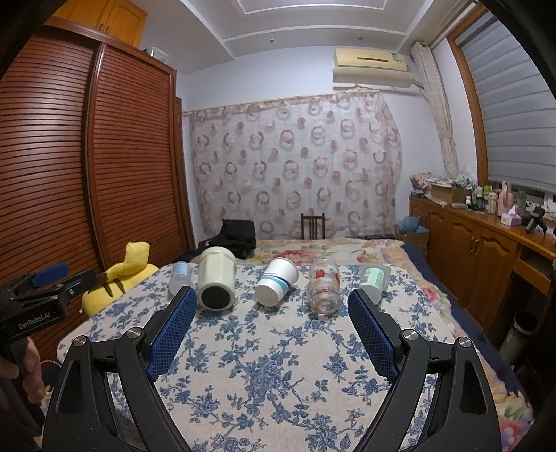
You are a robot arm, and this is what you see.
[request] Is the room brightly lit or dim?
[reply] The room is brightly and fairly evenly lit.
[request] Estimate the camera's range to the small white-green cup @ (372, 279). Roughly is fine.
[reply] 0.3 meters.
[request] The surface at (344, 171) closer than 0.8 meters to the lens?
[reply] No.
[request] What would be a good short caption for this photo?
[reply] Cups on a floral-patterned surface
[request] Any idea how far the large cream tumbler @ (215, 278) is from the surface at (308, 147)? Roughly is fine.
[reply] 2.0 meters.
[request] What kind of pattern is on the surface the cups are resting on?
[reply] It has a dark blue floral pattern on a pale background.
